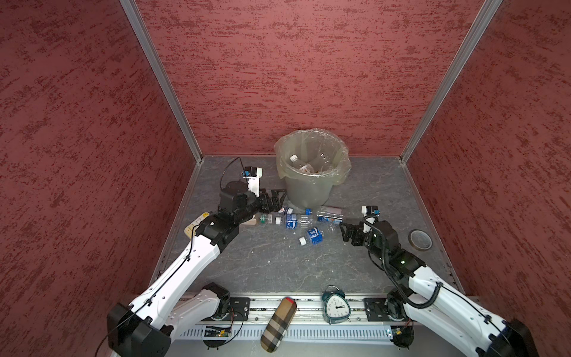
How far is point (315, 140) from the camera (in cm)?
96.9
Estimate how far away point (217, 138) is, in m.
1.186
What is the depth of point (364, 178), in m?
1.143
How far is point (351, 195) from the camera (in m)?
1.081
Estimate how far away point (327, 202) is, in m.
1.047
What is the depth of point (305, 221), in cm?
91.8
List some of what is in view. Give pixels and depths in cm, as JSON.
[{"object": "red cap clear bottle", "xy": [322, 161], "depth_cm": 96.5}, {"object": "grey mesh waste bin", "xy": [310, 162], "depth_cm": 103.0}, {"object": "clear plastic bin liner", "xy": [311, 151], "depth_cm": 101.4}]
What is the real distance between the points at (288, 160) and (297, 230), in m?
0.317
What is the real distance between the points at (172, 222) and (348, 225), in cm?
82.3
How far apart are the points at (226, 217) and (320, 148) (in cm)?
57.7
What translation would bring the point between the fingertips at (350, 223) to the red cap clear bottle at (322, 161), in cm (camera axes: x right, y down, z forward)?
-8.9, -24.7, 13.0
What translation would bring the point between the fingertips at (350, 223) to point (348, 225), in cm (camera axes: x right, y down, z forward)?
-3.2, -1.3, -9.6
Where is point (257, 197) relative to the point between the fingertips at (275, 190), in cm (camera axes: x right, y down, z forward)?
-4.6, 1.6, -9.6
